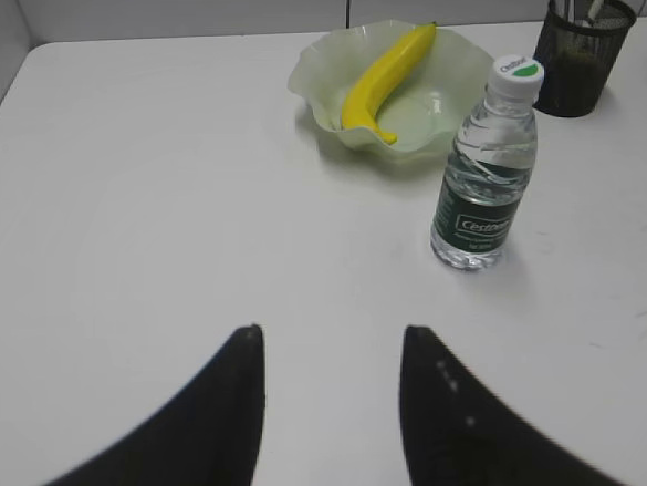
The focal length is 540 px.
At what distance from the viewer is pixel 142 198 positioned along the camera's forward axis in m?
0.504

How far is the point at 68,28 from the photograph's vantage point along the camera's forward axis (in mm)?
677

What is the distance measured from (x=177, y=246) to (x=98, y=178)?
125 millimetres

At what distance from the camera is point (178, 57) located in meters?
0.666

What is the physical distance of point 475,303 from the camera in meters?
0.427

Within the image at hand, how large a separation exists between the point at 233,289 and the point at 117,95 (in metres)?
0.314

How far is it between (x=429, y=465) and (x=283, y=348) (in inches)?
12.28

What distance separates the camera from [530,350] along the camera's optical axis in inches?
15.78

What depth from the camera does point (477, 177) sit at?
0.370m

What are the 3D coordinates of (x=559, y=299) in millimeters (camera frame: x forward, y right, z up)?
(430, 183, -44)

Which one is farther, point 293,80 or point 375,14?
point 375,14

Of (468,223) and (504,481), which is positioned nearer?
(504,481)

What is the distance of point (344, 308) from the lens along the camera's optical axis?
424 mm

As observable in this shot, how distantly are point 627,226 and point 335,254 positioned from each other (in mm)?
256

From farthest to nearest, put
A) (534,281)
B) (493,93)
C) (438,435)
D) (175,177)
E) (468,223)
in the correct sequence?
(175,177)
(534,281)
(468,223)
(493,93)
(438,435)

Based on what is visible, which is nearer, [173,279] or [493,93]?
[493,93]

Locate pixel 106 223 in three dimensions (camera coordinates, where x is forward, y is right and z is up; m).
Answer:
(0.483, -0.192, 0.018)

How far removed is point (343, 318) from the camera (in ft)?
1.373

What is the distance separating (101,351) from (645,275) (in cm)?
42.6

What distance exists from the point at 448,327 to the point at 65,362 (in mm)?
280

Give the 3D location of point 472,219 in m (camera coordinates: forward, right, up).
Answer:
(0.399, 0.109, 0.017)

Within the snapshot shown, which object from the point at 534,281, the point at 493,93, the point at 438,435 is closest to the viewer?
the point at 438,435

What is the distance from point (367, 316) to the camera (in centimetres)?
42.0
